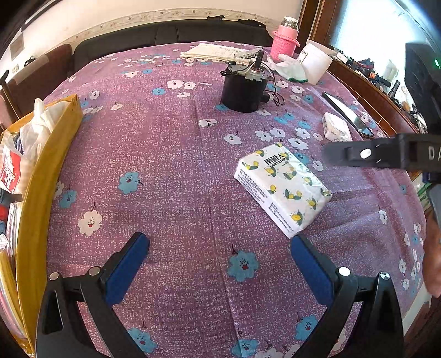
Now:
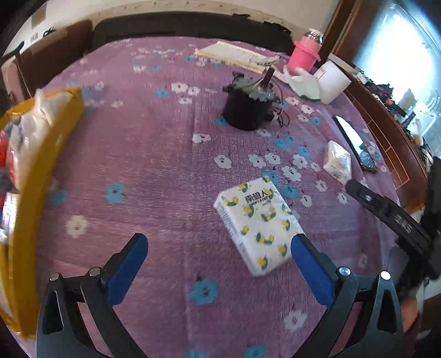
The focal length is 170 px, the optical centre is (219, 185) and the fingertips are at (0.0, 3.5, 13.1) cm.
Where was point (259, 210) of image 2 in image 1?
[281, 170]
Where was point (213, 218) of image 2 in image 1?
[236, 190]
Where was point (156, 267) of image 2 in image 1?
[186, 249]
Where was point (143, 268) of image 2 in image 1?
[170, 252]
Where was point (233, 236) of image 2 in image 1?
[260, 201]
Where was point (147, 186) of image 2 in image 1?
[163, 169]
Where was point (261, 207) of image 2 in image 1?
[281, 168]
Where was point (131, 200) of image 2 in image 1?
[147, 186]
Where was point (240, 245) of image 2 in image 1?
[270, 207]
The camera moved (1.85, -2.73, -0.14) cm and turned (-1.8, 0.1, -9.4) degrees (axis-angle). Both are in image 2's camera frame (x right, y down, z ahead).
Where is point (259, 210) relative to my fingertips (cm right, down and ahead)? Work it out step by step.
Match in image 1: (281, 170)
Lens distortion: small
Without the rotation = (281, 170) rotated by (1.8, -0.1, 9.4) degrees = (283, 175)
Shift in y = 175 - 210 = -35 px
Pixels from centre = 175 - 185 = -10 px
Depth = (focal length * move down - pixels from centre * move ahead) / shift = (170 * (-2.73) - (-10) * (-0.14)) / (-35) = (-464.1 - 1.4) / (-35) = -465.5 / (-35) = 13.3 cm
Right of the camera = (x - centre x) * depth / focal length = (259 - 219) * 13.3 / 170 = 3.1 cm
Down from the camera = (y - centre y) * depth / focal length = (210 - 185) * 13.3 / 170 = 2.0 cm
From the fingertips = (right, down, depth) - fingertips = (3.1, 2.0, 13.3) - (0.0, 3.5, 13.1) = (3.1, -1.5, 0.2) cm
Between the fingers? maybe
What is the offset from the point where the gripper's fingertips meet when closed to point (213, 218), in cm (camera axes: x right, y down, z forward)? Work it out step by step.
Match in image 1: (236, 190)
Lens distortion: small
Without the rotation = (236, 190) rotated by (1.8, -0.1, 9.4) degrees = (235, 187)
Shift in y = 187 - 218 = -31 px
Pixels from centre = 187 - 185 = 2 px
Depth = (focal length * move down - pixels from centre * move ahead) / shift = (170 * (-2.73) - 2 * (-0.14)) / (-31) = (-464.1 - (-0.28)) / (-31) = -463.82 / (-31) = 15.0 cm
Right of the camera = (x - centre x) * depth / focal length = (213 - 219) * 15.0 / 170 = -0.5 cm
Down from the camera = (y - centre y) * depth / focal length = (218 - 185) * 15.0 / 170 = 2.9 cm
From the fingertips = (right, down, depth) - fingertips = (-0.5, 2.9, 15.0) - (0.0, 3.5, 13.1) = (-0.5, -0.6, 1.9) cm
Between the fingers? no
